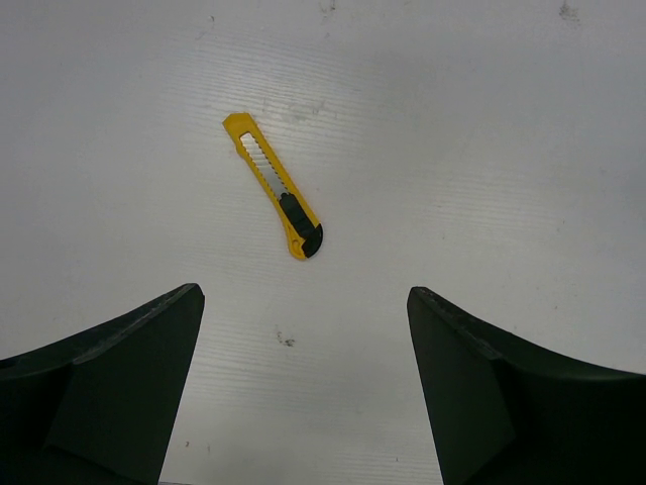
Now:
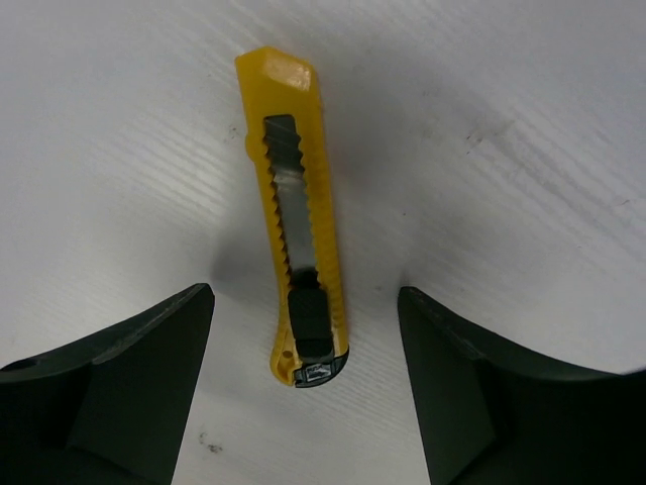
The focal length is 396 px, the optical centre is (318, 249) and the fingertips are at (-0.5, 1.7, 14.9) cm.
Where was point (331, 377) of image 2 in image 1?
[320, 243]
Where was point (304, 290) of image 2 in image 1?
[285, 198]
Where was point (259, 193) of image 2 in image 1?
[250, 169]
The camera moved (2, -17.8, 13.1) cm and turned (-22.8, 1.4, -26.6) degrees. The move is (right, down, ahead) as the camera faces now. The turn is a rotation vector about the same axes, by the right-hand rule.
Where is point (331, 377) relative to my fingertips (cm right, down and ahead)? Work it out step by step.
In image 1: (320, 243)
Lens distortion: small
With the camera's turn undone = (320, 243) rotated by (22.8, -1.4, 26.6) degrees = (352, 81)
Shift in y = 81 - 377 = -296 px
Pixels from centre = 81 - 249 = -168 px
Depth = (focal length * move down - pixels from centre * move ahead) / shift = (396 * (-17.8) - (-168) * 13.1) / (-296) = (-7048.8 - (-2200.8)) / (-296) = -4848 / (-296) = 16.4 cm
Right of the camera = (x - centre x) * depth / focal length = (331 - 318) * 16.4 / 396 = 0.5 cm
Down from the camera = (y - centre y) * depth / focal length = (377 - 249) * 16.4 / 396 = 5.3 cm
Offset = (right, down, depth) - fingertips = (0.5, 5.3, 16.4) - (-0.5, 1.7, 14.9) = (1.0, 3.6, 1.5) cm
Between the fingers? no
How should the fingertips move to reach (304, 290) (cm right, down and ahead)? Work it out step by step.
In image 1: (285, 198)
Lens distortion: small
With the camera's turn undone = (285, 198) rotated by (22.8, -1.4, 26.6) degrees = (340, 11)
Shift in y = 11 - 290 = -279 px
Pixels from centre = 11 - 249 = -238 px
Depth = (focal length * move down - pixels from centre * move ahead) / shift = (396 * (-17.8) - (-238) * 13.1) / (-279) = (-7048.8 - (-3117.8)) / (-279) = -3931 / (-279) = 14.1 cm
Right of the camera = (x - centre x) * depth / focal length = (304 - 318) * 14.1 / 396 = -0.5 cm
Down from the camera = (y - centre y) * depth / focal length = (290 - 249) * 14.1 / 396 = 1.5 cm
Offset = (right, down, depth) - fingertips = (-0.5, 1.5, 14.1) - (-0.5, 1.7, 14.9) = (0.0, -0.2, -0.8) cm
Between the fingers? yes
